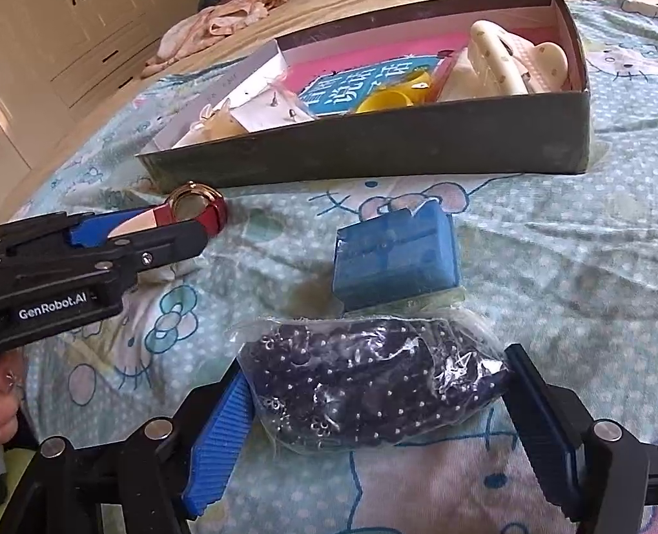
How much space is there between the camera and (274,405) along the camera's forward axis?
0.104 meters

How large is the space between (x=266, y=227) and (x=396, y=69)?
0.569ft

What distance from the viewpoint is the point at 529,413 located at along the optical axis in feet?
0.269

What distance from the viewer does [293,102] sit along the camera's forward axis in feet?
0.858

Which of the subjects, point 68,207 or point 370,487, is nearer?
point 370,487

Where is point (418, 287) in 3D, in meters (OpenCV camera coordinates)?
(0.029, 0.007, 0.126)

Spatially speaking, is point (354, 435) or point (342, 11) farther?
point (342, 11)

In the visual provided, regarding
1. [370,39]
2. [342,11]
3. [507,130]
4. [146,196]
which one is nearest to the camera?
[507,130]

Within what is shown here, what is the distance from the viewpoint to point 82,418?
0.182 m

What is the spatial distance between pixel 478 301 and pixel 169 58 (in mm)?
1201

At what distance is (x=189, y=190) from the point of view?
0.724ft

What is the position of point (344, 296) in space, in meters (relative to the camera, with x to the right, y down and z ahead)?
(0.005, 0.010, 0.135)

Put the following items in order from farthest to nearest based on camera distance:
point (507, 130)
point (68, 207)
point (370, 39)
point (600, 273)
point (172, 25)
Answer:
point (172, 25) → point (68, 207) → point (370, 39) → point (507, 130) → point (600, 273)

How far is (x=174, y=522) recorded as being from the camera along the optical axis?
5.2 cm

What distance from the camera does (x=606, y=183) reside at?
131 millimetres

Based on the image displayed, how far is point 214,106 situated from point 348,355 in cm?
31.1

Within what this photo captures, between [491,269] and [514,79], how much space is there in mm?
90

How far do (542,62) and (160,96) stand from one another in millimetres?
627

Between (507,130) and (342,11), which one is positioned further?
(342,11)

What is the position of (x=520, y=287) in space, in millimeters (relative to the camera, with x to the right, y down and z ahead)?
(67, 8, 128)

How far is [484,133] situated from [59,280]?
0.568 feet

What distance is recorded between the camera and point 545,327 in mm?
115

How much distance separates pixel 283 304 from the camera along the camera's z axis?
17.0 cm
